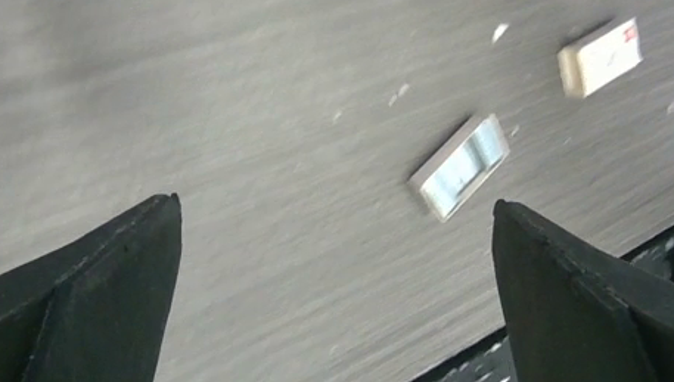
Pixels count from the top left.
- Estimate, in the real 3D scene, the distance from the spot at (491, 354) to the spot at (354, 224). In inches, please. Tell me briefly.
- Around 5.9 in.
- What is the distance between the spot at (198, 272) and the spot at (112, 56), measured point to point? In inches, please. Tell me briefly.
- About 4.3 in, straight-line.
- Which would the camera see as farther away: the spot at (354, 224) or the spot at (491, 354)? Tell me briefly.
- It's the spot at (491, 354).
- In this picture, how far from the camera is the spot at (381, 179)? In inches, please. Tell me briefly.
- 13.8 in from the camera.
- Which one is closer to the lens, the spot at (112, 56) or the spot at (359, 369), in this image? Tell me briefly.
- It's the spot at (112, 56).
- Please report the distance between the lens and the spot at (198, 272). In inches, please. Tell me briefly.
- Its depth is about 12.2 in.
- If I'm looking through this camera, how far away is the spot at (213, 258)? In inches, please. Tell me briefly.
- Its depth is about 12.3 in.
